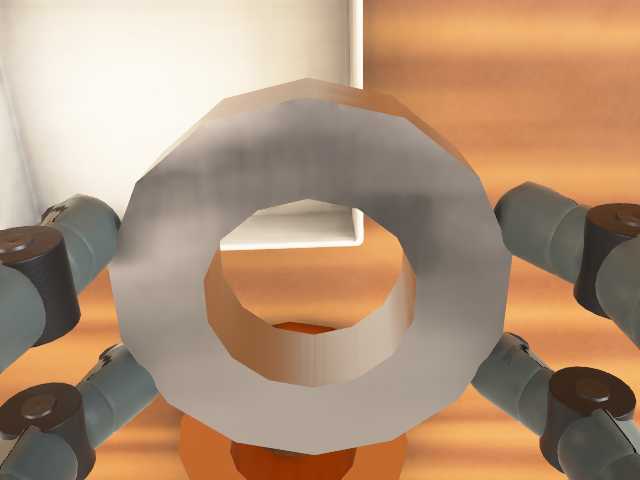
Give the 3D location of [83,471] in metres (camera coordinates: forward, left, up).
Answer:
(0.123, 0.048, -0.047)

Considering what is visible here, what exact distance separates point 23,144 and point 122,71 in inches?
2.22

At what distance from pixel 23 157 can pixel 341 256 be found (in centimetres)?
14.9

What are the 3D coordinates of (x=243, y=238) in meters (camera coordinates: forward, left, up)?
(0.254, 0.032, 0.001)

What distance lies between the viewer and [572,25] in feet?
0.812

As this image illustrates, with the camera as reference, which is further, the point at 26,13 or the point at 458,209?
the point at 26,13

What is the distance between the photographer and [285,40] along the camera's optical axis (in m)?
0.246

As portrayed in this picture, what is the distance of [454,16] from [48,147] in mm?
181

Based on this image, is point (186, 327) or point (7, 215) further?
point (7, 215)

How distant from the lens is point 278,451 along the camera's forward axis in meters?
0.341

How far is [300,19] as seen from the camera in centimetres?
24.3

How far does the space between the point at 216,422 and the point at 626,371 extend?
260 millimetres

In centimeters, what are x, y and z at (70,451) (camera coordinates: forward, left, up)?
(11.6, 4.8, -4.1)

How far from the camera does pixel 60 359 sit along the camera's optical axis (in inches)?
12.33

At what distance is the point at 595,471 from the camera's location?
0.106 meters

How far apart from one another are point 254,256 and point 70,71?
0.113 m

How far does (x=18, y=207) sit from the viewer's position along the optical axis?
0.260 meters

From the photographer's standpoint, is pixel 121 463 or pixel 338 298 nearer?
pixel 338 298

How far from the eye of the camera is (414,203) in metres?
0.120

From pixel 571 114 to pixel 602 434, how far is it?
0.188 metres

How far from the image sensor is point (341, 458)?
1.064ft

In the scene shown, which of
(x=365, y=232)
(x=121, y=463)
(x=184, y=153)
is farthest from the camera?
(x=121, y=463)

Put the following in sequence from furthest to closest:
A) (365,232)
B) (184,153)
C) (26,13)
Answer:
(365,232)
(26,13)
(184,153)
